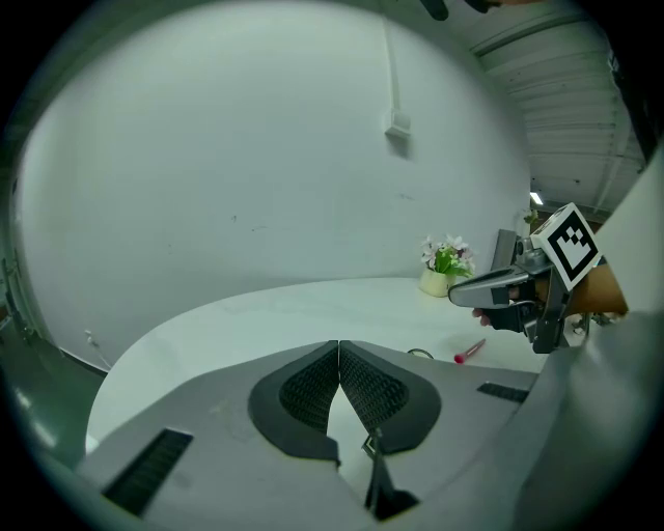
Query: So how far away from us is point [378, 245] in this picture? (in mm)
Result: The z-distance from the camera to point [378, 245] is 560 millimeters.
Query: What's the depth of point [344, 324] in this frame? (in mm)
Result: From the viewpoint of this photo, point [344, 324] is 328 millimeters away.
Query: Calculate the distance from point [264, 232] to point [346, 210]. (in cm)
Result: Taking depth into account, point [264, 232] and point [346, 210] are 26.9 centimeters apart.
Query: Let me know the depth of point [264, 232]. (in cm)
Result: The camera sees point [264, 232] at a depth of 44.9 centimeters.
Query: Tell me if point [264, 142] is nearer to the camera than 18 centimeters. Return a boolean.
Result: false
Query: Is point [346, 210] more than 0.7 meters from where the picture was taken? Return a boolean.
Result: false
